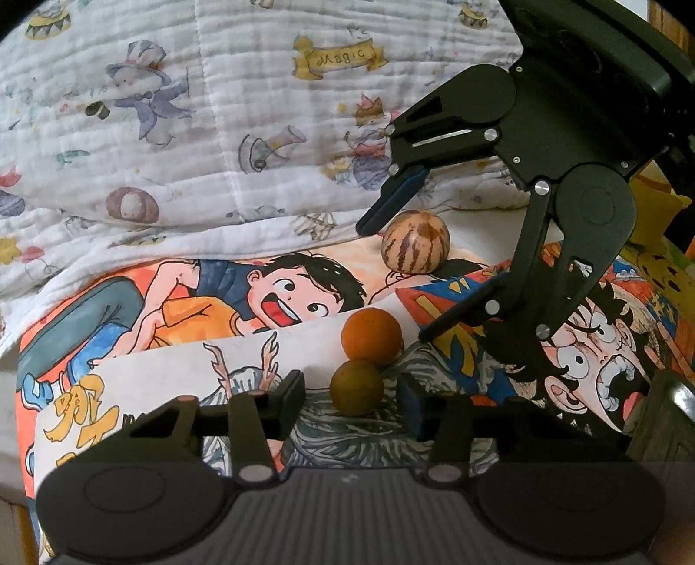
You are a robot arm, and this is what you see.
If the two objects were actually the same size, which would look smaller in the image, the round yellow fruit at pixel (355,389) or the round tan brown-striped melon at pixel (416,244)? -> the round tan brown-striped melon
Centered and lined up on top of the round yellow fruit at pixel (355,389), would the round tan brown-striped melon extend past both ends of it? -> yes
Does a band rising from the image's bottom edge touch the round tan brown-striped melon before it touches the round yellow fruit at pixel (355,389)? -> no
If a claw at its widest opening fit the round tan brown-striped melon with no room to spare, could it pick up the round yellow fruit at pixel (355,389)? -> yes
